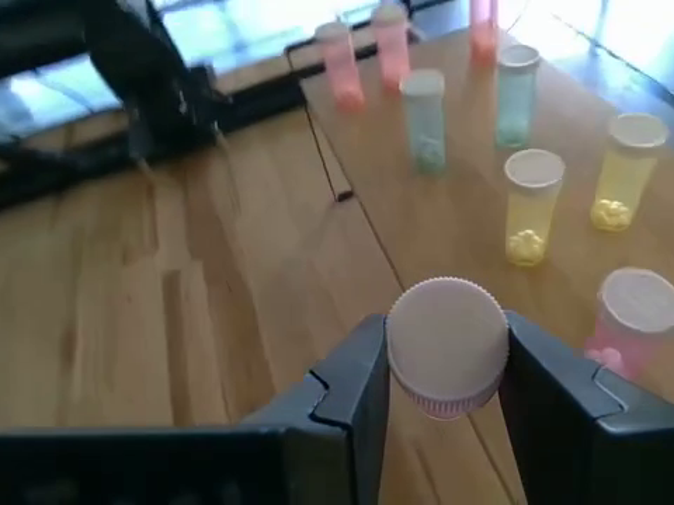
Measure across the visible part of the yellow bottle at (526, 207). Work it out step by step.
Actual span ≈ 2.2 cm
Opposite edges: (507, 207), (553, 207)
Span in pixels = 553 − 507 = 46 px
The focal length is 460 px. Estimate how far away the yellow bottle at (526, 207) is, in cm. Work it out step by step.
Depth = focal length × actual span ÷ span in pixels = 460 × 2.2 ÷ 46 = 22.0 cm
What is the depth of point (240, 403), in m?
0.380
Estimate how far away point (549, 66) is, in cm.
37.5
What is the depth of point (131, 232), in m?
0.531
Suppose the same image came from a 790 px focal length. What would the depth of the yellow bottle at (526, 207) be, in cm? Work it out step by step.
Depth = focal length × actual span ÷ span in pixels = 790 × 2.2 ÷ 46 = 37.8 cm
